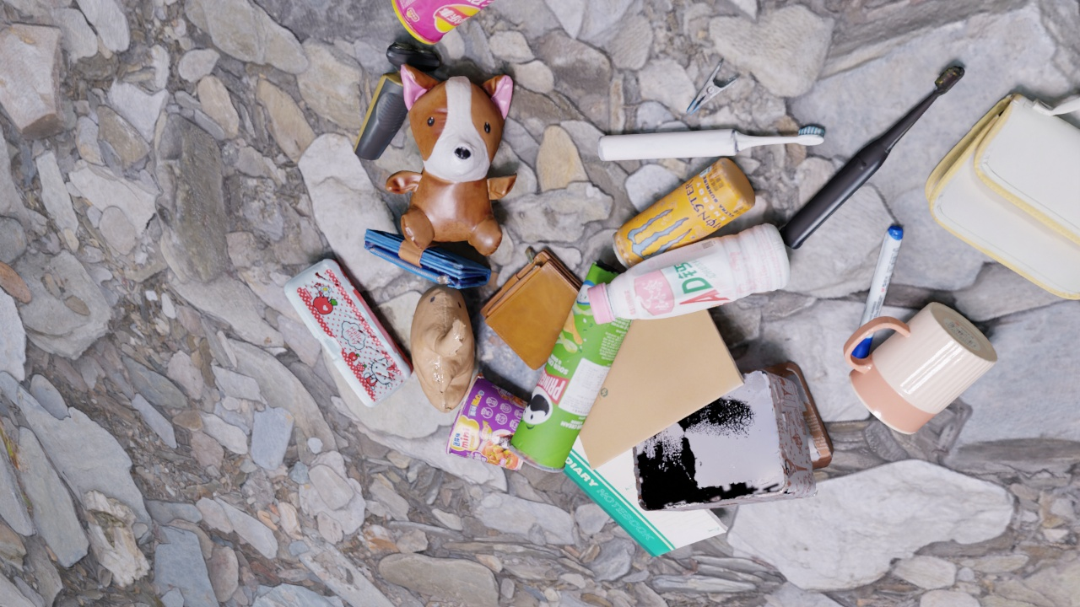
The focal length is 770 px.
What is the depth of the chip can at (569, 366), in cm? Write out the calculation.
Edges: (616, 272), (527, 462)
Physical size across the view: about 23.5 cm
Size in pixels = sqrt((616 - 527)^2 + (462 - 272)^2) = 210 px
Depth = focal length * physical size / size in pixels = 770 * 23.5 / 210 = 86.2 cm
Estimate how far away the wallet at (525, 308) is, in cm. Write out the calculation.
Edges: (504, 342), (574, 273)
Physical size across the view: about 11.8 cm
Size in pixels = sqrt((574 - 504)^2 + (342 - 273)^2) = 98 px
Depth = focal length * physical size / size in pixels = 770 * 11.8 / 98 = 92.7 cm
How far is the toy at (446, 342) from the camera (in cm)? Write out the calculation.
Edges: (440, 286), (444, 412)
Physical size across the view: about 15.0 cm
Size in pixels = sqrt((444 - 440)^2 + (412 - 286)^2) = 126 px
Depth = focal length * physical size / size in pixels = 770 * 15.0 / 126 = 91.7 cm
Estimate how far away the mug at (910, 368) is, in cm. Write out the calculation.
Edges: (865, 405), (965, 317)
Physical size across the view: about 12.9 cm
Size in pixels = sqrt((965 - 865)^2 + (405 - 317)^2) = 133 px
Depth = focal length * physical size / size in pixels = 770 * 12.9 / 133 = 74.7 cm
